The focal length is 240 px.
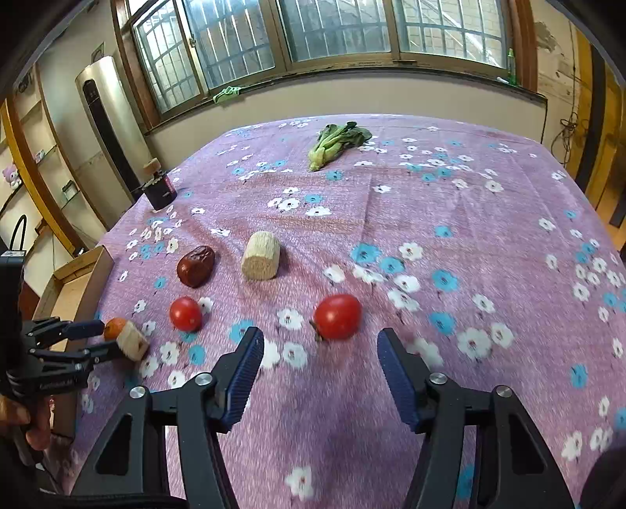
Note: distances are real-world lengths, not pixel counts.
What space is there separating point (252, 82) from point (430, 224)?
58.25 inches

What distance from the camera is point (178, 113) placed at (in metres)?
1.375

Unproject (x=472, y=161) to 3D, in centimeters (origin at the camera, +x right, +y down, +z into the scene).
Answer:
(23.8, -16.8, 29.2)

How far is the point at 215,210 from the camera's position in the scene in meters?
0.305

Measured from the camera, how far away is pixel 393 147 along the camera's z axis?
0.349 m

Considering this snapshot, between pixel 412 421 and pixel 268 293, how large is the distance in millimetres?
154

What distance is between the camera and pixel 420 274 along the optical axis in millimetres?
183

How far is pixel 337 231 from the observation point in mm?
227

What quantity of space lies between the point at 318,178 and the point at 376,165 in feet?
0.281

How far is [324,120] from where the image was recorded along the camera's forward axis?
50.6 centimetres

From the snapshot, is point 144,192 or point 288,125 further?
point 288,125

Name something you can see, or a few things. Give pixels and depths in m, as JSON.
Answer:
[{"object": "green leafy vegetable", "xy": [336, 143], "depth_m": 0.344}, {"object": "purple cloth", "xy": [430, 219], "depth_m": 0.222}, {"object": "dark red date", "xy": [195, 265], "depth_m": 0.209}]

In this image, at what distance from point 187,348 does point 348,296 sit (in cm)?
14.1

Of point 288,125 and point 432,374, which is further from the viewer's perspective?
point 288,125

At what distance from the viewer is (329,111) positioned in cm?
106.0

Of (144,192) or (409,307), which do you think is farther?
(144,192)

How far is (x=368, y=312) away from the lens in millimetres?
167

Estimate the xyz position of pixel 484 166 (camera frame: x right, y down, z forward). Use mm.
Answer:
(251, -156, 278)
